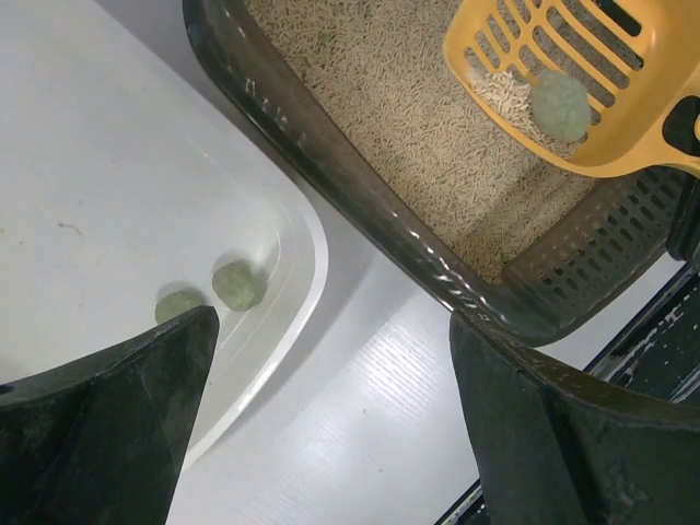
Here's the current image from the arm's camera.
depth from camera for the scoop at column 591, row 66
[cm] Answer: 20.6 centimeters
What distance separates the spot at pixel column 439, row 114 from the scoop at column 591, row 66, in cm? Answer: 12.4 centimeters
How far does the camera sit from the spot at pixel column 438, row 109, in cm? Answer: 31.7 centimeters
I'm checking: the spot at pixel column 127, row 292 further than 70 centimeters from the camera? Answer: no
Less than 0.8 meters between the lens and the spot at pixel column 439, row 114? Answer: yes
